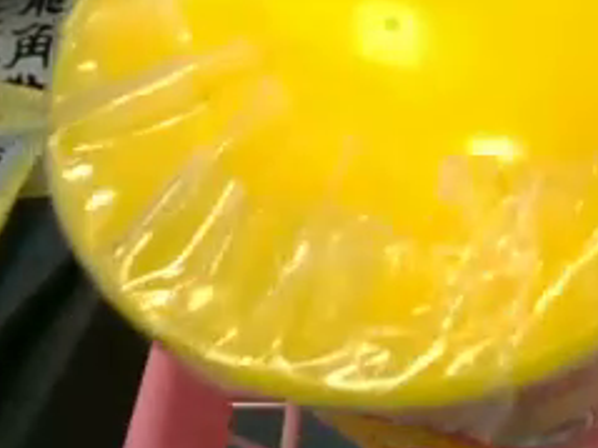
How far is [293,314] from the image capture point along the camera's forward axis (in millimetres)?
64

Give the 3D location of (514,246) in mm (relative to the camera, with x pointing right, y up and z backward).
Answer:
(16, -2, -61)

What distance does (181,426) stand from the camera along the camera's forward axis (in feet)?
0.571

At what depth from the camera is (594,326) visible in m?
0.058

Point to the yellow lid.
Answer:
(411, 101)

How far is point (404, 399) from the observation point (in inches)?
2.40

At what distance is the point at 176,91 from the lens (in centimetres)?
7.2

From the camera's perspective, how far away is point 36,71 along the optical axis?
1.775ft

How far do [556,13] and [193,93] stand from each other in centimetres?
3.1

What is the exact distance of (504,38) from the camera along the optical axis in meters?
0.065

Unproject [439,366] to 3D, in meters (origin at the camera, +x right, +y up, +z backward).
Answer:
(0.010, -0.011, -0.060)

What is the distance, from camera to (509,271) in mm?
60
